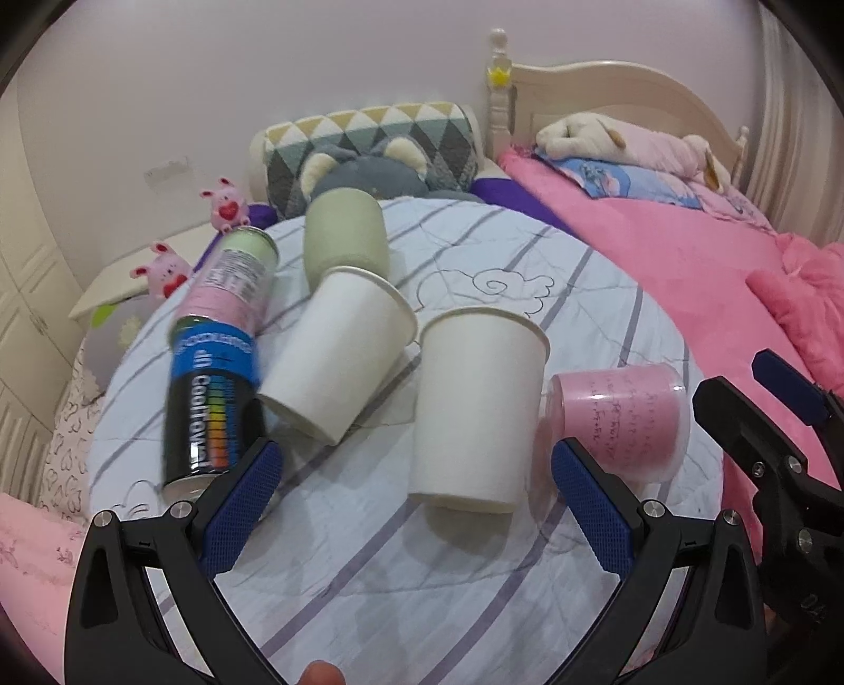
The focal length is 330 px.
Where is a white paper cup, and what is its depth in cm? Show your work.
Location: (485, 358)
Edge pixels: (418, 398), (537, 419)
Size in pixels = sqrt((537 - 418)^2 + (419 - 398)^2) = 121 px
Real size ≈ 5.7 cm
Distance = focal length * real size / size in pixels = 330 * 5.7 / 121 = 15.5 cm
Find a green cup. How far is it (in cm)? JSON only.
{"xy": [344, 222], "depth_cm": 24.3}
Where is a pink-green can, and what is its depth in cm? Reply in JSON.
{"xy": [230, 291], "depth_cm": 20.5}
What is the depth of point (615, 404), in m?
0.125
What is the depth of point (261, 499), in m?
0.089
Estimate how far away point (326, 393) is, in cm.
15.4
